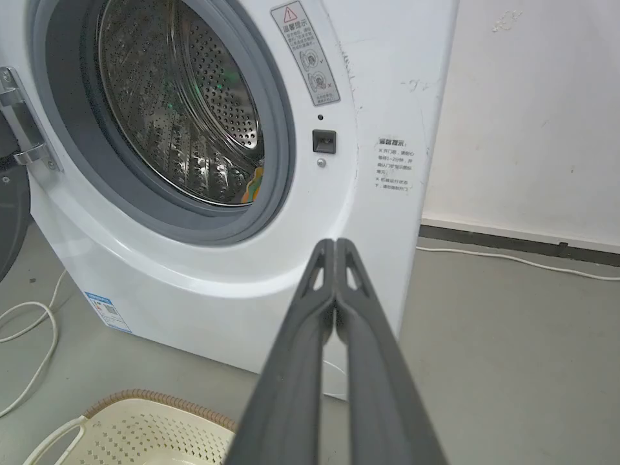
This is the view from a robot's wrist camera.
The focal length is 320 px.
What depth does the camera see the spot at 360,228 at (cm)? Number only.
31.5
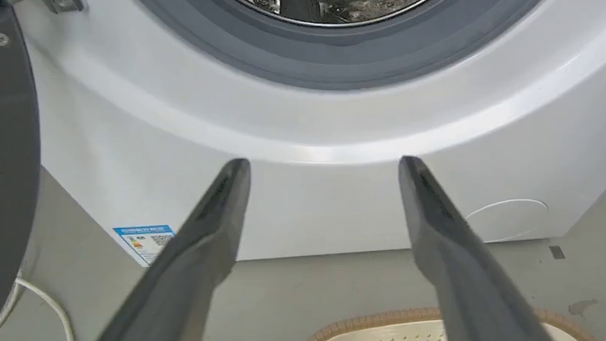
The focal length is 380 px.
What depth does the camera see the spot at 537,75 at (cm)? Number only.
30.3
